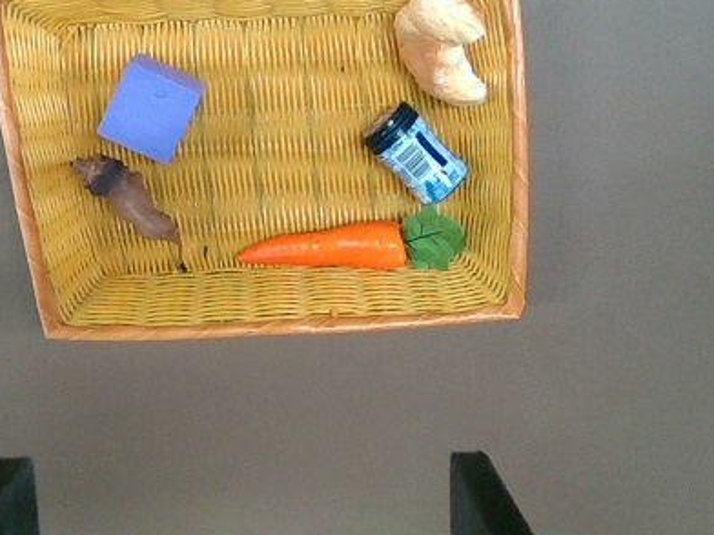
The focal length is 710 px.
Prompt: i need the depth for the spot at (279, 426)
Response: It's 66.2 centimetres away.

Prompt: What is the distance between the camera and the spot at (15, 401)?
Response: About 63.4 centimetres.

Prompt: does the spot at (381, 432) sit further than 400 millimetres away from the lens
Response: Yes.

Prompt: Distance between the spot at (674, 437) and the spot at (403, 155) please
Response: The distance is about 38.3 centimetres.

